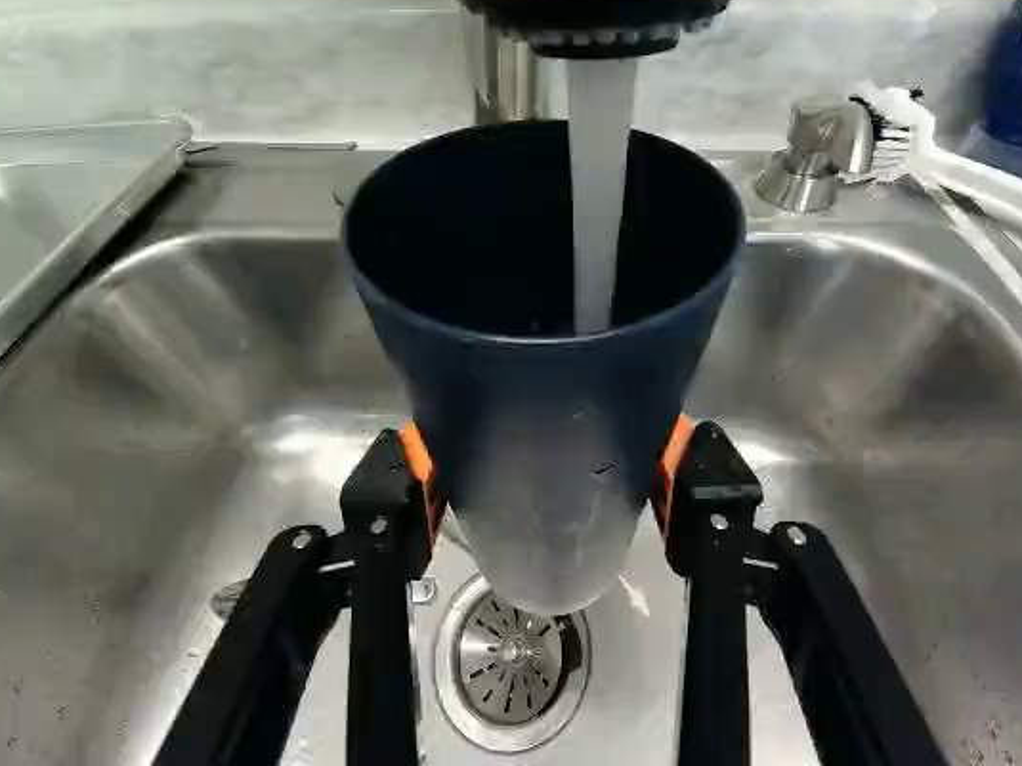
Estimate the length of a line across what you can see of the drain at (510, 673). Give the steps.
Actual span: about 11.1 cm
Edge pixels: (434, 645), (580, 699)
Span in pixels = sqrt((580 - 434)^2 + (699 - 645)^2) = 156 px
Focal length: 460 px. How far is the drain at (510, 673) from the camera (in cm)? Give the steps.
Distance = focal length * actual span / span in pixels = 460 * 11.1 / 156 = 32.7 cm
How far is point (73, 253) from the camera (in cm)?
25.9
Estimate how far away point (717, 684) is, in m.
0.09
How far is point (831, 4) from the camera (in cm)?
31.5
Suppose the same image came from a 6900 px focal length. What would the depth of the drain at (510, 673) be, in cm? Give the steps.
Distance = focal length * actual span / span in pixels = 6900 * 11.1 / 156 = 491.0 cm
